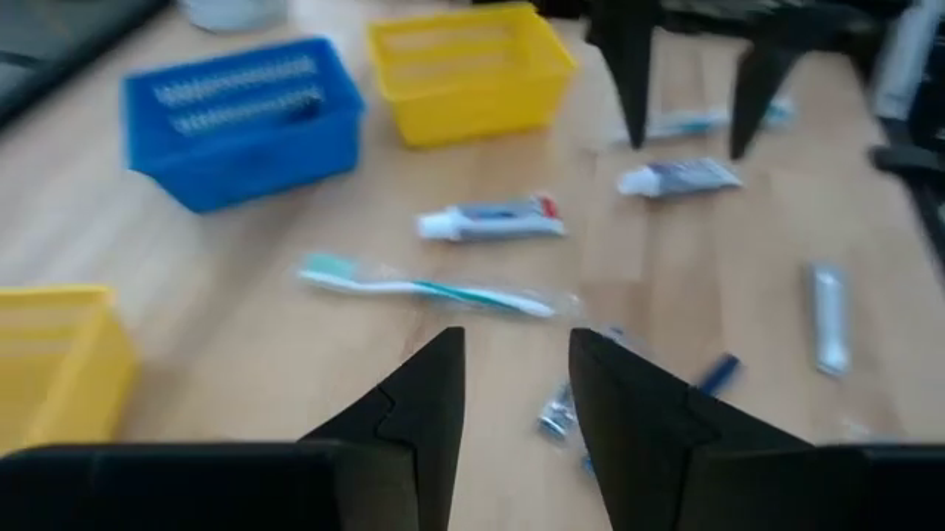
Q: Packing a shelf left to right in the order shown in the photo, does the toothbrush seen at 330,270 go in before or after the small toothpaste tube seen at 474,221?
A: Before.
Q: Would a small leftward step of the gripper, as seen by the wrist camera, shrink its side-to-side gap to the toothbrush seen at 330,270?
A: Yes.
